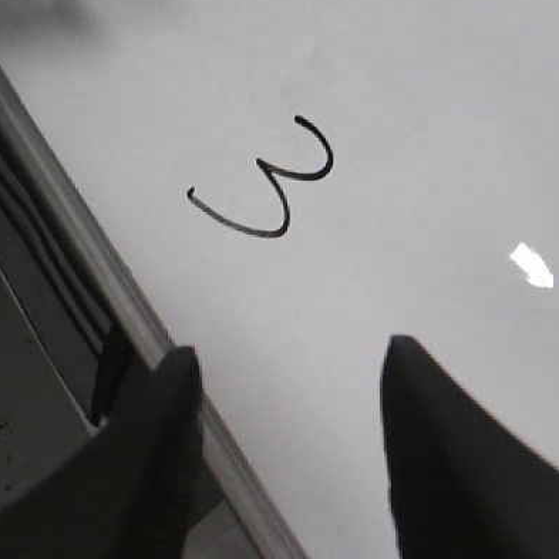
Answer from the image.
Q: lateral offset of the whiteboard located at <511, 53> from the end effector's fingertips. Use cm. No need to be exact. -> Right 9cm
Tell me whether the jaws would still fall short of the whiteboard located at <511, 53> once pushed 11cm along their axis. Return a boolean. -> True
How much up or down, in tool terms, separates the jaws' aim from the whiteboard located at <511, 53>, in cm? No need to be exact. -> Up 3cm
